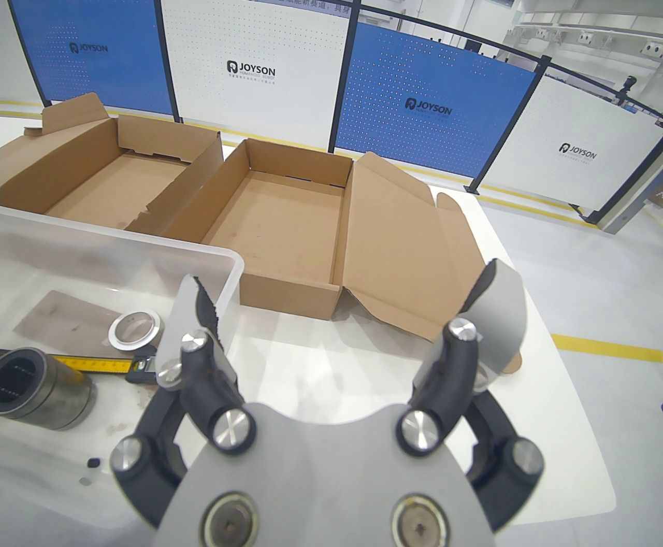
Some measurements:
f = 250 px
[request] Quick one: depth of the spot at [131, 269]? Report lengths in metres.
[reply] The camera is 0.263 metres from the spot at [131, 269].
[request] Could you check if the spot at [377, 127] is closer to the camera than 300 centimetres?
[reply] Yes
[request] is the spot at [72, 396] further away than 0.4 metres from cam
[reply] No
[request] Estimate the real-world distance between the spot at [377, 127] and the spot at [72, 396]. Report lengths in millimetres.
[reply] That's roughly 2501 millimetres.
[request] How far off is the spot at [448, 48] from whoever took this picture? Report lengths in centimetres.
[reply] Looks like 173.2 centimetres.
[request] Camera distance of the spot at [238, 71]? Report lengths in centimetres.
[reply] Depth: 198.6 centimetres.
